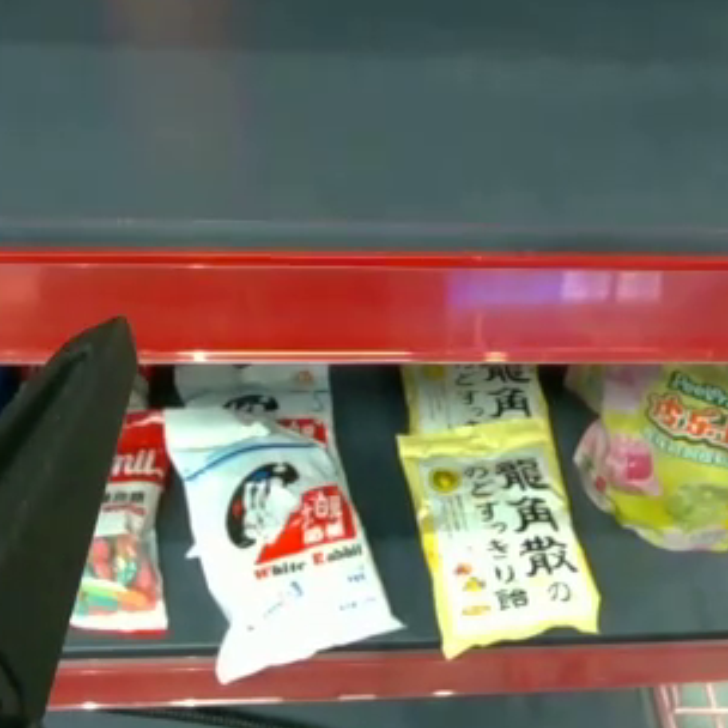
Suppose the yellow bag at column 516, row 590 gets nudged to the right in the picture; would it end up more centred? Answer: no
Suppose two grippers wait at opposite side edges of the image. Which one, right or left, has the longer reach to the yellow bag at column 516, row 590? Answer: left
